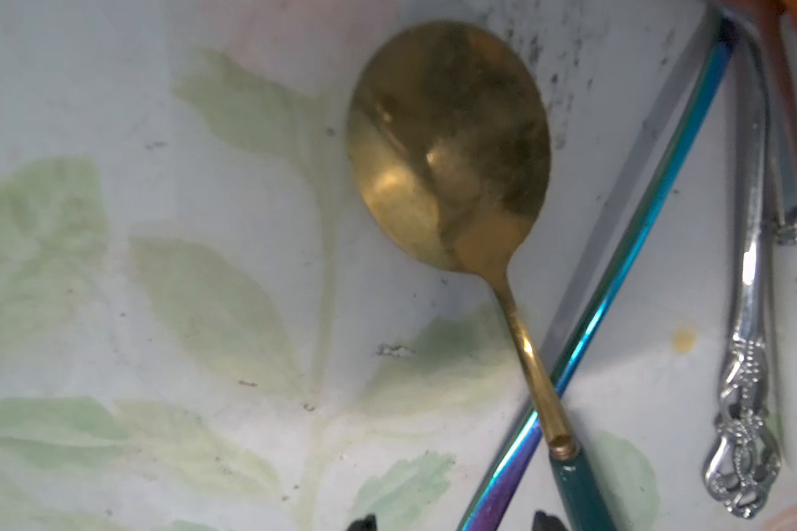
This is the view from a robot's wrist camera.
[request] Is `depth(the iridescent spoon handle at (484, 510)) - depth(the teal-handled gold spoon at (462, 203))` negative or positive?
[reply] Positive.
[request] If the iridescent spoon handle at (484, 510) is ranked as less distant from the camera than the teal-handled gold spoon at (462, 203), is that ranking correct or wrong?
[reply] Wrong.
